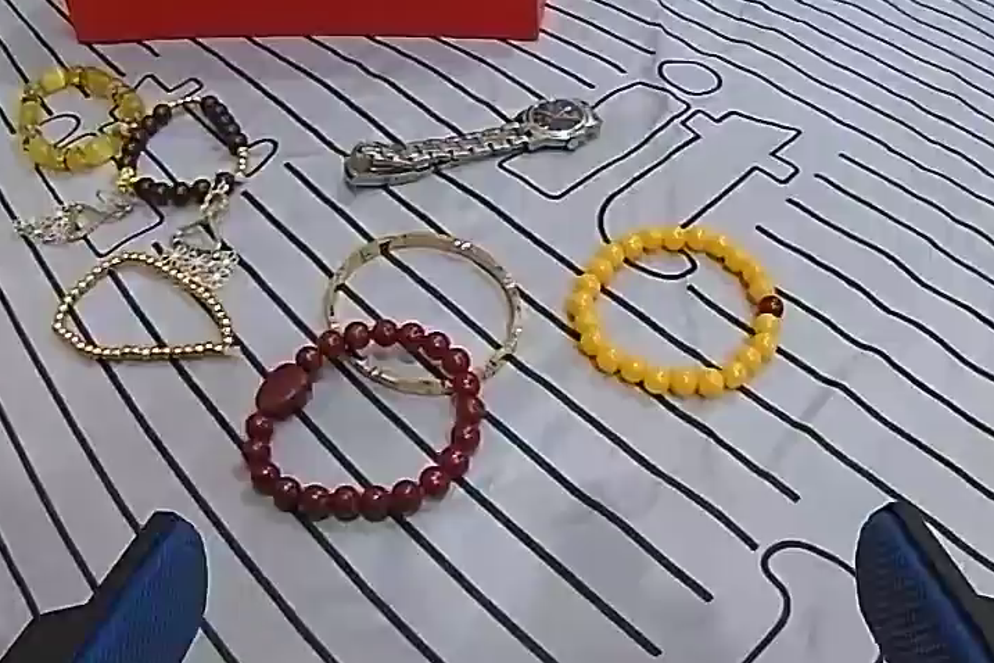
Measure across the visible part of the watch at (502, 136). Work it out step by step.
True size: about 9.3 cm
Edge pixels: (344, 170), (596, 116)
Size in the image = sqrt((596 - 344)^2 + (170 - 116)^2) = 258 px
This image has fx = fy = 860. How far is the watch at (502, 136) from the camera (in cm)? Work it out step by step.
Distance = focal length * true size / size in the image = 860 * 9.3 / 258 = 31.0 cm
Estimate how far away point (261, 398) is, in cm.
22.7
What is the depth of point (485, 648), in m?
0.185
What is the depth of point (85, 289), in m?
0.259
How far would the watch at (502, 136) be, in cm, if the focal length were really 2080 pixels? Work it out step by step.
Distance = focal length * true size / size in the image = 2080 * 9.3 / 258 = 75.0 cm
